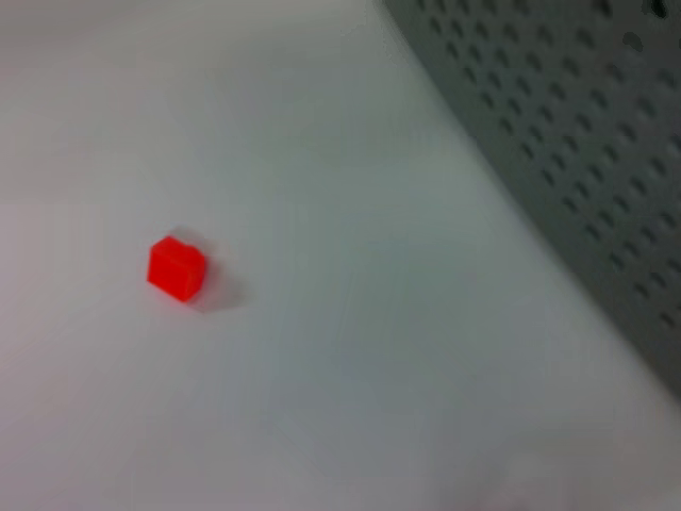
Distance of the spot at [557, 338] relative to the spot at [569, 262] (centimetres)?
2.6cm
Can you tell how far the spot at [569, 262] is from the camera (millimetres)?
214mm
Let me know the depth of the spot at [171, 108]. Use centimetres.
25.0cm
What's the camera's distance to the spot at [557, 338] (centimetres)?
21.9cm
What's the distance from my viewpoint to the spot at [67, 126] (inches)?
9.8in
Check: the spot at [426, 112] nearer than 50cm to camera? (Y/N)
Y
